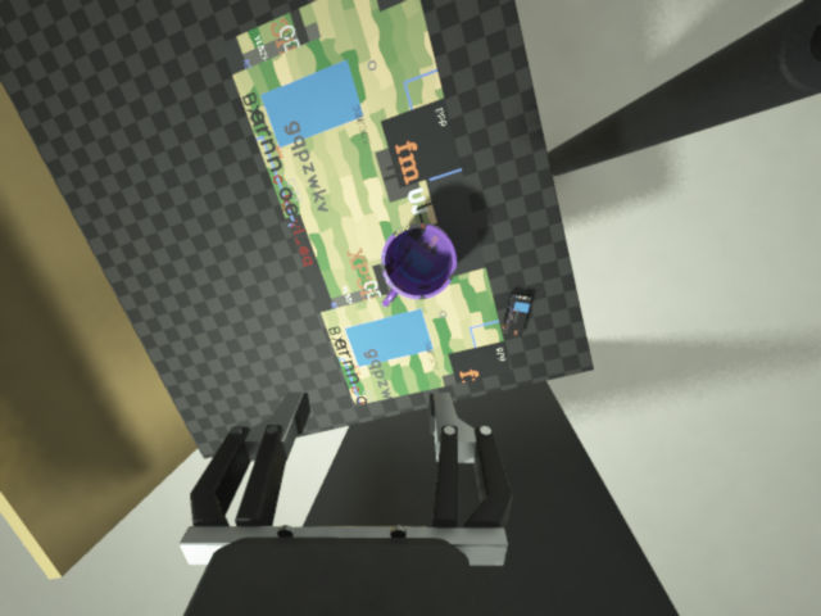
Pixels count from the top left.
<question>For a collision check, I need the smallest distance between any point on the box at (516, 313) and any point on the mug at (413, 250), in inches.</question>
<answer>3.3 inches</answer>
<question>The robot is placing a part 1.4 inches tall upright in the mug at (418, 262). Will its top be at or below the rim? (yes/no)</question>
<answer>yes</answer>
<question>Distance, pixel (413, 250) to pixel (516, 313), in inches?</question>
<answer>6.0 inches</answer>
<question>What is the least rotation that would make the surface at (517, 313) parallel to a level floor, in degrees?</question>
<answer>0°</answer>
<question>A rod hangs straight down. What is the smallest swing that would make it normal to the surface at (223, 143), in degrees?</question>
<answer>0°</answer>
